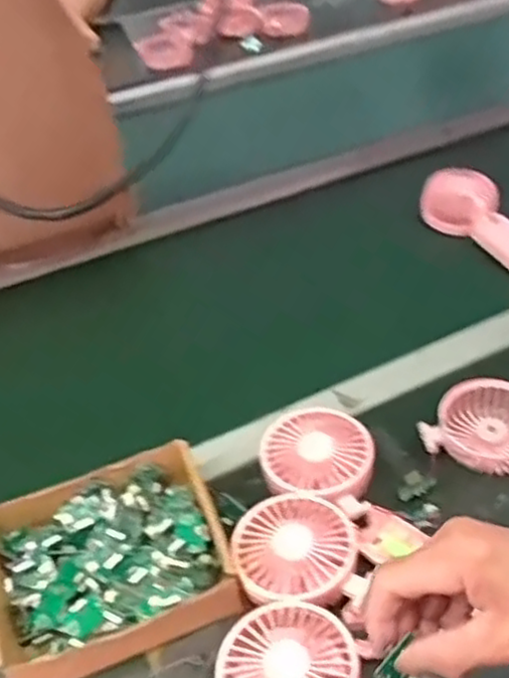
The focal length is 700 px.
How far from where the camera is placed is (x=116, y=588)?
49.4cm

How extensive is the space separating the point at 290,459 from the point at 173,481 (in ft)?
0.315

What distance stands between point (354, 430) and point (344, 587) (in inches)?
5.33

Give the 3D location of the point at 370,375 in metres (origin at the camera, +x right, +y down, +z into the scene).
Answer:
(0.111, 0.036, 0.656)

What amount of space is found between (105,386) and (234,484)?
1.148ft

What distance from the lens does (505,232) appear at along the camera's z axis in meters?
0.781

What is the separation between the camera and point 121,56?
4.241 ft

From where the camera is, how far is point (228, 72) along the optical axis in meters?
1.260

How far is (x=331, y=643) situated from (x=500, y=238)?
51.1 cm

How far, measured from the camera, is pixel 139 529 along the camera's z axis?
0.543 m

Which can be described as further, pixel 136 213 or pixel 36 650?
pixel 136 213

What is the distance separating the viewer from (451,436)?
0.571 meters

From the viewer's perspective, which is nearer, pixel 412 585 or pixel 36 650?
pixel 412 585

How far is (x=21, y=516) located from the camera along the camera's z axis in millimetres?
543

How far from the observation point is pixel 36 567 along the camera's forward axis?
1.733ft

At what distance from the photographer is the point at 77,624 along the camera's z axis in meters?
0.490

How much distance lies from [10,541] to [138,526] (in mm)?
94

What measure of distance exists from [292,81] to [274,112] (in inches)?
2.46

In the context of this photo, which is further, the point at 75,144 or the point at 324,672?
the point at 75,144

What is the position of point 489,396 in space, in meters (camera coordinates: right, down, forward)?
(0.209, 0.052, 0.599)

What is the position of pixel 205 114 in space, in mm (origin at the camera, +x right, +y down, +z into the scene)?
(-76, -384, 1302)

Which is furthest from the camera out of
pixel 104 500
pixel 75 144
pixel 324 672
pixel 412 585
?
pixel 75 144

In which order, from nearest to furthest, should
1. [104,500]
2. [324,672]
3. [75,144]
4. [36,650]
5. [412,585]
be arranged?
[412,585] → [324,672] → [36,650] → [104,500] → [75,144]
